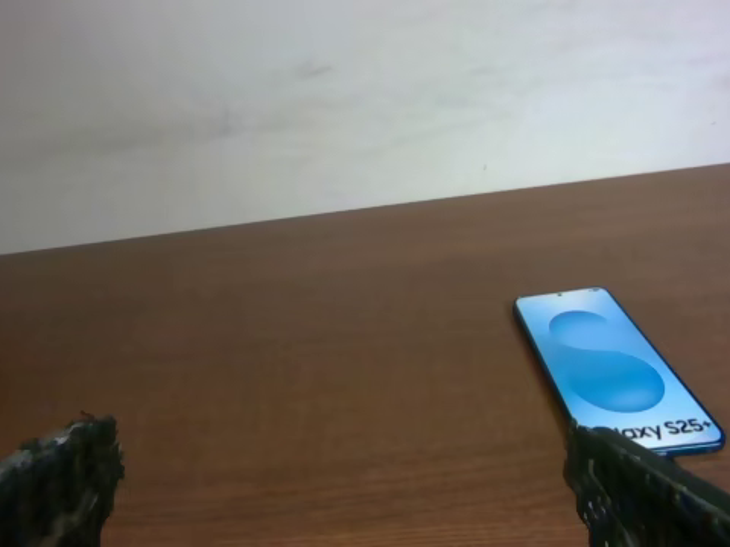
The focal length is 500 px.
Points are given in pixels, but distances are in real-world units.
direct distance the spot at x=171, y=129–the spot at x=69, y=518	56.9 cm.
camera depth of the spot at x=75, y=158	59.5 cm.
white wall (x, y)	x=324, y=107
